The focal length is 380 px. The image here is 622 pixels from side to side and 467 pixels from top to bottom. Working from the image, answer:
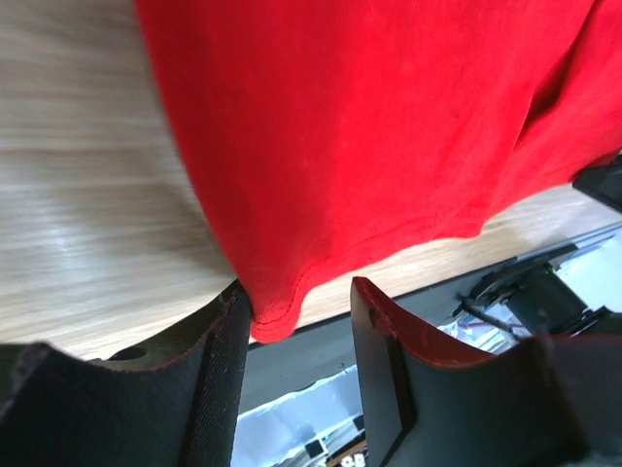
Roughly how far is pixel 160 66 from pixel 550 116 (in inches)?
5.80

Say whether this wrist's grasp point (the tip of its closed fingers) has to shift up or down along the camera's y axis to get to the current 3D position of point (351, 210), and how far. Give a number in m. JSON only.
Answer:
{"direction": "up", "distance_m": 0.027}

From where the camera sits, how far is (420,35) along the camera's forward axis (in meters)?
0.094

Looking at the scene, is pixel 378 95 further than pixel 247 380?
No

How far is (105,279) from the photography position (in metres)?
0.108

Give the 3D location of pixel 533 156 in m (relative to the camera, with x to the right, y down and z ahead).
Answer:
(0.104, -0.037, 0.178)

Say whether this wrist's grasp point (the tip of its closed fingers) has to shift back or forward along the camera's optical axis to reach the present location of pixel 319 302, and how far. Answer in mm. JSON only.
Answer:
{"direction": "forward", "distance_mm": 49}

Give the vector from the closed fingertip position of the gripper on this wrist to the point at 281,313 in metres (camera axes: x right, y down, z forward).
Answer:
(-0.009, 0.014, 0.009)

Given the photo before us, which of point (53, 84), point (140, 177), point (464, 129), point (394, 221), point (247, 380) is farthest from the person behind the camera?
point (247, 380)

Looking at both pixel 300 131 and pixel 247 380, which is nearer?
pixel 300 131

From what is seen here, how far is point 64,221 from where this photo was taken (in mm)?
86

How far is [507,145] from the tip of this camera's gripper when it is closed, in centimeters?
9.7

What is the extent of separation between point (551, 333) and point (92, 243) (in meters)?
0.422

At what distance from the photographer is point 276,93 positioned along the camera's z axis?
8.5 centimetres

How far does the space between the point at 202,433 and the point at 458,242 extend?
20.4 cm

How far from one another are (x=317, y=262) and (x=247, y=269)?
0.113 ft

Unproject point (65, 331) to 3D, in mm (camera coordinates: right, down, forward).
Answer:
(-76, 29, 116)

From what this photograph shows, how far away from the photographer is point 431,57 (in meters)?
0.101

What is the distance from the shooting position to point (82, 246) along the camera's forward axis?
9.4 cm

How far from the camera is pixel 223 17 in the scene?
6.8cm

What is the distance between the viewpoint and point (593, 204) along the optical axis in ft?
1.164

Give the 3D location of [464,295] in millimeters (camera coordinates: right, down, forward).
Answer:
(143, 56, 358)

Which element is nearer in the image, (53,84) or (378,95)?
(53,84)

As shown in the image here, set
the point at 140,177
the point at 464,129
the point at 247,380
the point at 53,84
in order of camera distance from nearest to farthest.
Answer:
the point at 53,84, the point at 140,177, the point at 464,129, the point at 247,380

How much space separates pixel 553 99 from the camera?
14.7 cm

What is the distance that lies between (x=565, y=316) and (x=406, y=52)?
38.2 cm

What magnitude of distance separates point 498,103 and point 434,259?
12.8 centimetres
